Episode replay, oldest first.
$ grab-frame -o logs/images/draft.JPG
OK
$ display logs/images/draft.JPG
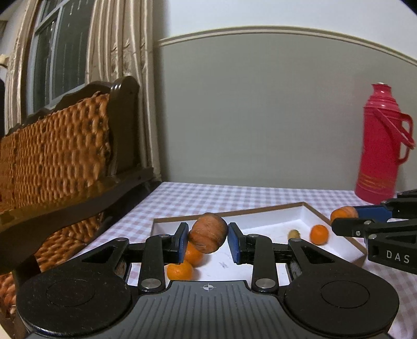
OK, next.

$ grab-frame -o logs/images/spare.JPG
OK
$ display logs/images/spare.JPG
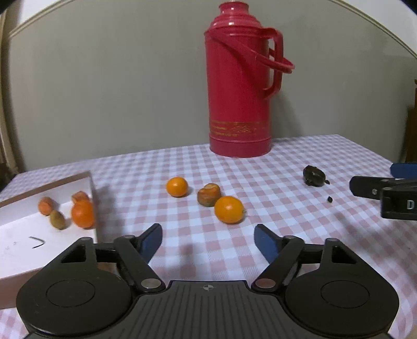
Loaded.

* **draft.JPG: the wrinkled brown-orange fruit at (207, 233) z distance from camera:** 13.4 cm
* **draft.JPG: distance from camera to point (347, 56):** 44.2 cm
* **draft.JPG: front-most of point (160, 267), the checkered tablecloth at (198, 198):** point (160, 267)
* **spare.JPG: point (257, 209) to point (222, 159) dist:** 18.7 cm
